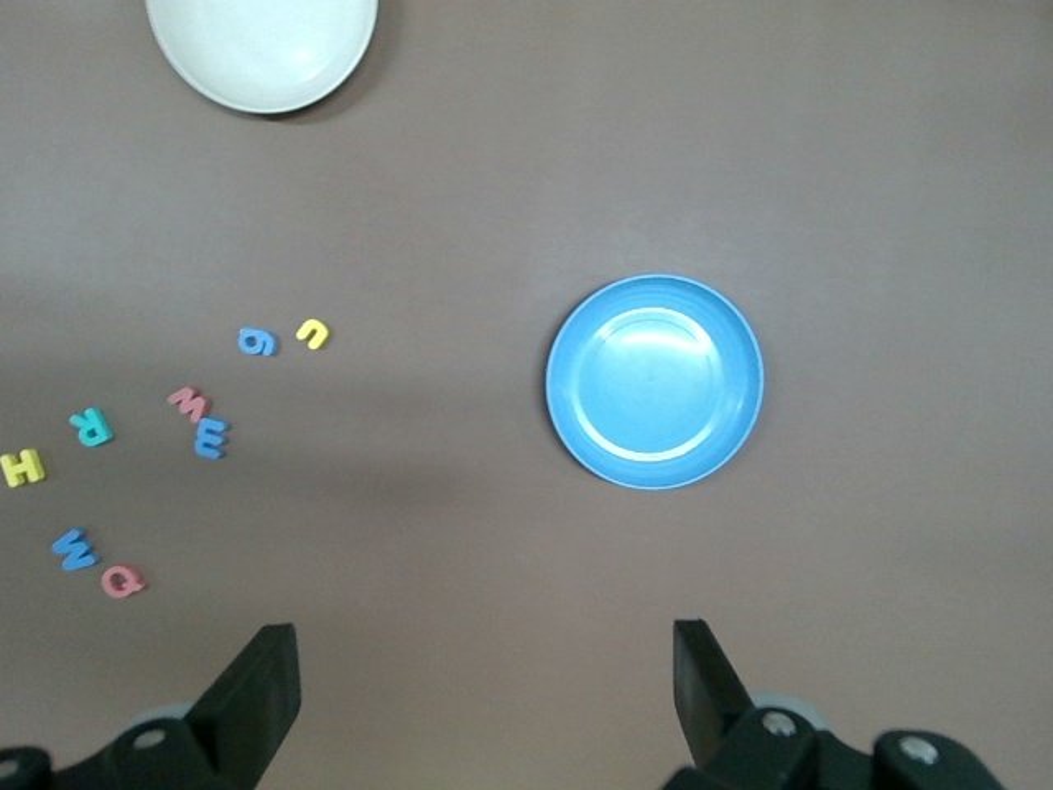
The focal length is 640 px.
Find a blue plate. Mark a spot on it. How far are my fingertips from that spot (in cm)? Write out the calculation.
Where the fingertips would meet: pixel (488, 629), depth ~ 16.4 cm
Blue plate: pixel (655, 369), depth ~ 59.7 cm
Ahead = object depth - fingertip depth = 59.7 - 16.4 = 43.3 cm
Right of the fingertips ~ 12.8 cm
Down from the fingertips ~ -8.6 cm
Total distance = sqrt(ahead**2 + right**2 + down**2) = sqrt(43.3**2 + 12.8**2 + (-8.6)**2) = 46.0 cm
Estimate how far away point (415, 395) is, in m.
0.605
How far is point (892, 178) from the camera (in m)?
0.577
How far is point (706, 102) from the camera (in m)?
0.571
